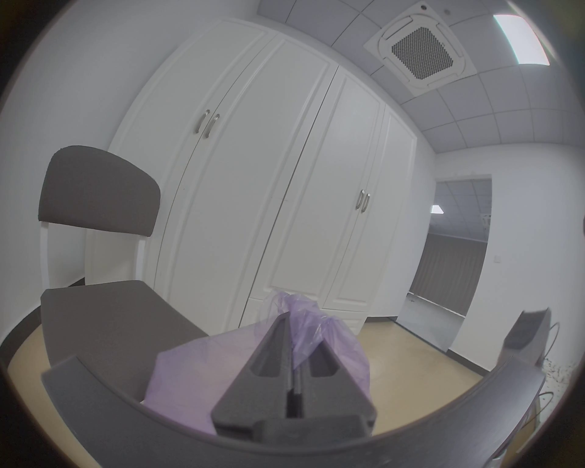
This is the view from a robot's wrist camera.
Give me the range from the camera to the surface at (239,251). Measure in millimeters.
607 millimeters
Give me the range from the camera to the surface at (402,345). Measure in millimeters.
1349 millimeters
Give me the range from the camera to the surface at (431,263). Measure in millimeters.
4751 millimeters
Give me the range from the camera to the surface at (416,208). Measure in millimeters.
1837 millimeters
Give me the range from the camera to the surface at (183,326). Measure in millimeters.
335 millimeters
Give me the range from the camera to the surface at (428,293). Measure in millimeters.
4411 millimeters
